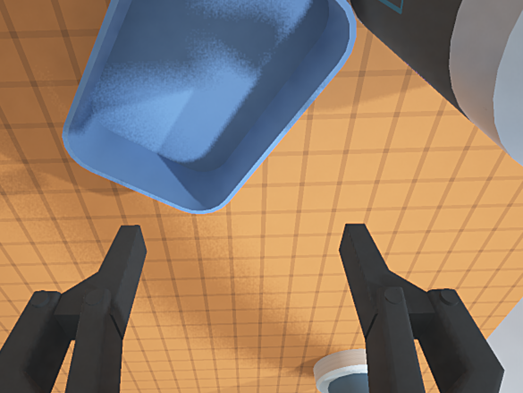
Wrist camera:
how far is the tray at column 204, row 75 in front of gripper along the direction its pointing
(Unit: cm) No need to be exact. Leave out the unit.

10

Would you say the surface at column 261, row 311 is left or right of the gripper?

right

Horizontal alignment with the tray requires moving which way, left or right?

left

